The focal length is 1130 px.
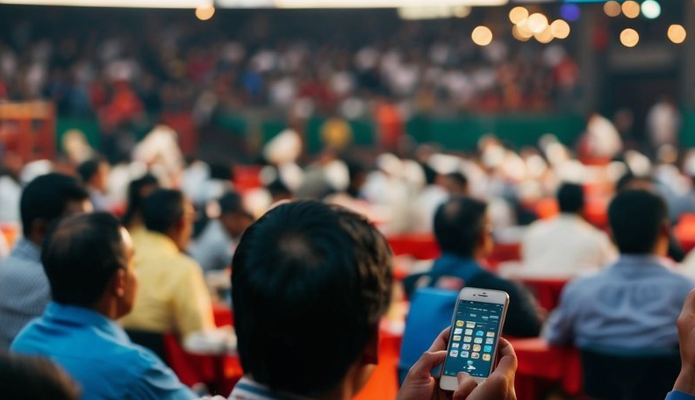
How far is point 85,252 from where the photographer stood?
2671 mm

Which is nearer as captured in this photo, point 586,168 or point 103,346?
point 103,346

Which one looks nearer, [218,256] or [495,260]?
[218,256]

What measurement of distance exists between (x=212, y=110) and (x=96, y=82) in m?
1.92

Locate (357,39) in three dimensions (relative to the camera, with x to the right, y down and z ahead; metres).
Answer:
(0.19, -2.94, 20.81)

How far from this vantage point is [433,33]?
2099 centimetres

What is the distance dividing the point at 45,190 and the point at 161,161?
7.71 meters

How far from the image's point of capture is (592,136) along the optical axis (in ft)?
57.2

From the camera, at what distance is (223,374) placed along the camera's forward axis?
396 centimetres

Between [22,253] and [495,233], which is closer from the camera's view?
[22,253]

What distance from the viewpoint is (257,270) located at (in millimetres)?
1320

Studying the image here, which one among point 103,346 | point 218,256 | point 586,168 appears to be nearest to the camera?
point 103,346

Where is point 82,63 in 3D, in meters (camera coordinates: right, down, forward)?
(-4.33, -2.23, 18.76)

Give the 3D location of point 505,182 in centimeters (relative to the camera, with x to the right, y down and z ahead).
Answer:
(155, -17, 1103)

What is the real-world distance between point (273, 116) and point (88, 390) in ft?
54.5

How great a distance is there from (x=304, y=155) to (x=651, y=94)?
286 inches

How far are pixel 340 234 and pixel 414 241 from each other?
269 inches

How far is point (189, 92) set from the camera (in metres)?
19.6

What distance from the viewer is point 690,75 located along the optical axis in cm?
1929

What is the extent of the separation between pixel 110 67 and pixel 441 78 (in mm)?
5752

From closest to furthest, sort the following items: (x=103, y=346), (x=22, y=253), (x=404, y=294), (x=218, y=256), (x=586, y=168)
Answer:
(x=103, y=346)
(x=22, y=253)
(x=404, y=294)
(x=218, y=256)
(x=586, y=168)

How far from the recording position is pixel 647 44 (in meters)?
20.4

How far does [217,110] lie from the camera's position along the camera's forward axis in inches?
756
